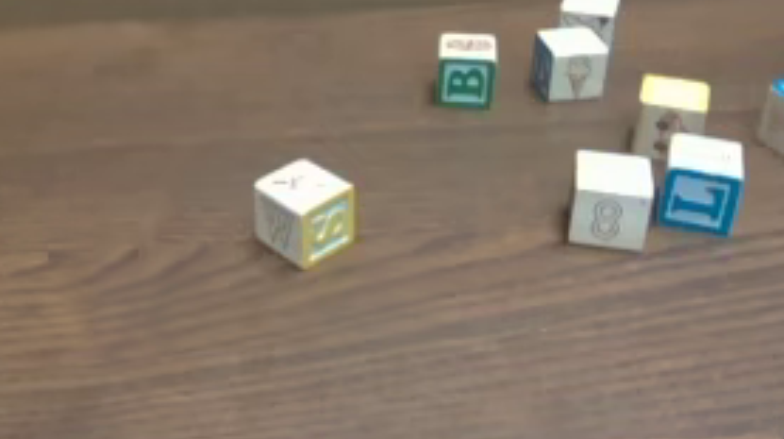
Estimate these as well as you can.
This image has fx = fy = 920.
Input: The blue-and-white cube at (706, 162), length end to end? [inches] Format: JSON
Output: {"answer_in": 1.6}
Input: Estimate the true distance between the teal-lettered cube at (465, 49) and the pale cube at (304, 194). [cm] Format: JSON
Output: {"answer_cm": 15.8}
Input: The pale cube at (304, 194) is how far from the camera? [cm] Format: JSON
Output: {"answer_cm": 37.9}
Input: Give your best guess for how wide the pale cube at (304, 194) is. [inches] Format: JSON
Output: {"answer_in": 1.6}
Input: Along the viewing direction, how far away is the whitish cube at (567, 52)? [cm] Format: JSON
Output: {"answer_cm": 48.4}
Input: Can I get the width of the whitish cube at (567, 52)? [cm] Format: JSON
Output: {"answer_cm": 3.8}
